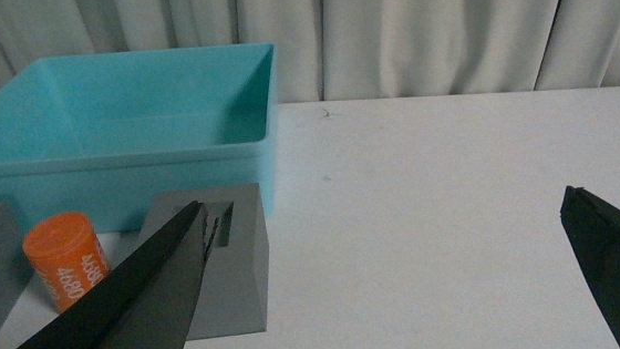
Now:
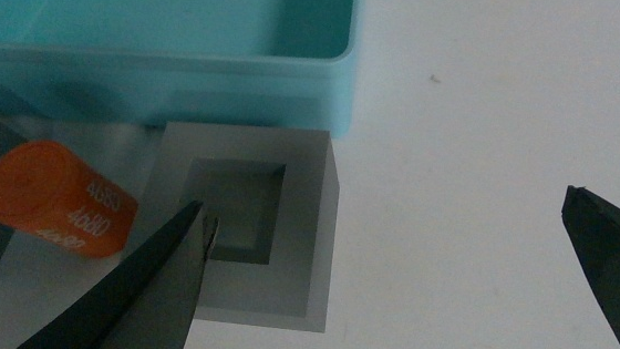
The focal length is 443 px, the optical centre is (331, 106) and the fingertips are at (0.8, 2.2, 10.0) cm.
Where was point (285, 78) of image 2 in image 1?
[228, 160]
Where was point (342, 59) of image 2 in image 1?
[264, 140]
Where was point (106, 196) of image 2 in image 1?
[103, 257]
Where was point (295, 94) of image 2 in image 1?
[234, 176]
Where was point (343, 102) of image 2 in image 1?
[266, 180]
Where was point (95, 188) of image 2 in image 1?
[98, 246]
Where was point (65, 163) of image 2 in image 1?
[84, 221]
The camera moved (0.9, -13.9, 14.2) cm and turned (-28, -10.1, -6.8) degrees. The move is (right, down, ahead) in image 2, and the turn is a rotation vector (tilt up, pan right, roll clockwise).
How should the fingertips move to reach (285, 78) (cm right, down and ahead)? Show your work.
Same point in image 1: (228, 160)
Lens distortion: small
Without the rotation = (228, 160) rotated by (28, 10.1, 6.8) degrees = (313, -72)
Shift in y = -72 - 78 = -150 px
Pixels from centre = -72 - 106 = -178 px
Depth = (focal length * move down - pixels from centre * move ahead) / shift = (443 * (-13.9) - (-178) * 14.2) / (-150) = (-6157.7 - (-2527.6)) / (-150) = -3630.1 / (-150) = 24.2 cm
Right of the camera = (x - centre x) * depth / focal length = (285 - 331) * 24.2 / 443 = -2.5 cm
Down from the camera = (y - centre y) * depth / focal length = (78 - 106) * 24.2 / 443 = -1.5 cm
Offset = (right, down, depth) - fingertips = (-2.5, -1.5, 24.2) - (0.8, 2.2, 10.0) = (-3.3, -3.7, 14.2) cm
Between the fingers? no
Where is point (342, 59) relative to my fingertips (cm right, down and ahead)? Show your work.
Same point in image 1: (264, 140)
Lens distortion: small
Without the rotation = (264, 140) rotated by (28, 10.1, 6.8) degrees = (352, -91)
Shift in y = -91 - 59 = -150 px
Pixels from centre = -91 - 106 = -197 px
Depth = (focal length * move down - pixels from centre * move ahead) / shift = (443 * (-13.9) - (-197) * 14.2) / (-150) = (-6157.7 - (-2797.4)) / (-150) = -3360.3 / (-150) = 22.4 cm
Right of the camera = (x - centre x) * depth / focal length = (342 - 331) * 22.4 / 443 = 0.6 cm
Down from the camera = (y - centre y) * depth / focal length = (59 - 106) * 22.4 / 443 = -2.4 cm
Offset = (right, down, depth) - fingertips = (0.6, -2.4, 22.4) - (0.8, 2.2, 10.0) = (-0.2, -4.6, 12.4) cm
Between the fingers? no
